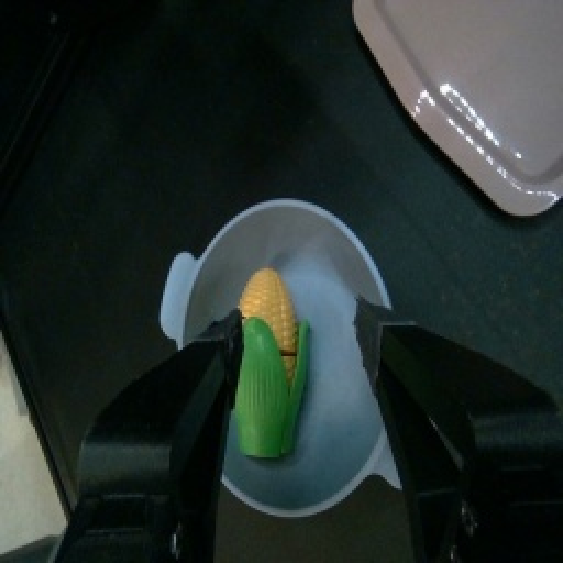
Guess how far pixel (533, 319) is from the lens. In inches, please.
7.0 in.
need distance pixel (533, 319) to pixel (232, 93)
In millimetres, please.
235 mm.
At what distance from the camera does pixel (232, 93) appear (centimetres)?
27.6 cm.
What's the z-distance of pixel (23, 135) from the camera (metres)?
0.389 m.
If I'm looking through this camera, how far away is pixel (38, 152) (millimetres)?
390 mm.
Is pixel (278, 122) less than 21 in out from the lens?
Yes.
